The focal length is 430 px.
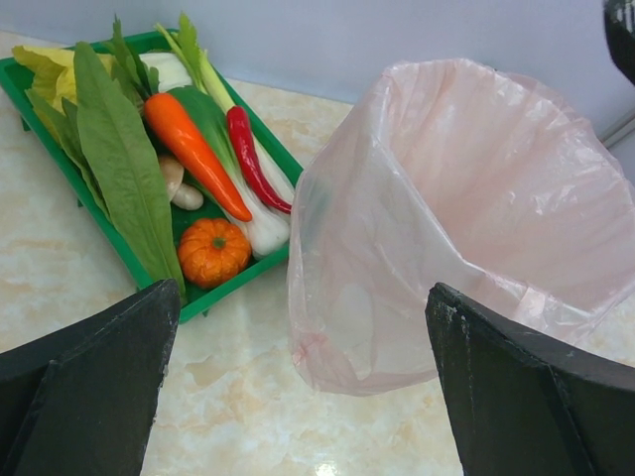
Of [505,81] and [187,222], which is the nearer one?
[505,81]

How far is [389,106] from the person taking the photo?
314mm

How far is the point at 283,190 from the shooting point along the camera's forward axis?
0.516 m

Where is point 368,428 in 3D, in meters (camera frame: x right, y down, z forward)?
(0.055, 0.207, 0.466)

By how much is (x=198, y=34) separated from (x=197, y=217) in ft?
0.985

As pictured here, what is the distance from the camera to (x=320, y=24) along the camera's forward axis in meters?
0.638

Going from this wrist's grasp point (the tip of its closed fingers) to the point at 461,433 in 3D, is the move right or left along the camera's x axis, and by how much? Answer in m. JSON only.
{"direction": "right", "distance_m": 0.046}

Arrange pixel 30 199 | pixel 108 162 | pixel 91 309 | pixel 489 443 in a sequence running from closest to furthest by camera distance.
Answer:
pixel 489 443
pixel 108 162
pixel 91 309
pixel 30 199

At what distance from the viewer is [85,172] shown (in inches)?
15.77

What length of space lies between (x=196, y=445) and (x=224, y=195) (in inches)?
9.83

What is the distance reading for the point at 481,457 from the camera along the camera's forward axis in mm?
105

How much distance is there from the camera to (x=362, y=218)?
28.4 centimetres

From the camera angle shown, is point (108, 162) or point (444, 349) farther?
point (108, 162)

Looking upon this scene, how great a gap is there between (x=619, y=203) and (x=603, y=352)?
425 mm

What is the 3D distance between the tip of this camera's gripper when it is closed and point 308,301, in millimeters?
197

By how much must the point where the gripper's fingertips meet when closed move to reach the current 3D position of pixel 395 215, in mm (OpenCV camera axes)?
(53, -33, 113)

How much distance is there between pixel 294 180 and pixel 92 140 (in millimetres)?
237

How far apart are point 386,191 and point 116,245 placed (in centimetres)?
27.6

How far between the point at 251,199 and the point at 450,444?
360 mm

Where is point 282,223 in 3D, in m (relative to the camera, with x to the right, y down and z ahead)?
(-0.041, -0.017, 0.493)

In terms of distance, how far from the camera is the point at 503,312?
24.5 cm

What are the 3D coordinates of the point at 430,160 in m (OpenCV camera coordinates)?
(0.107, -0.075, 0.417)

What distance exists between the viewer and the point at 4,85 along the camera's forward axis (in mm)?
449

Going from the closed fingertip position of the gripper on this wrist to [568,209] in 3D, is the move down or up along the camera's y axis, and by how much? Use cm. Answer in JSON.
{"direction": "up", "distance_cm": 4.3}

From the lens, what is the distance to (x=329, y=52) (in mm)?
680

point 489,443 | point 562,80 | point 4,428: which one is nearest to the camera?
point 4,428

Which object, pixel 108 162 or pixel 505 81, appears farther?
pixel 108 162
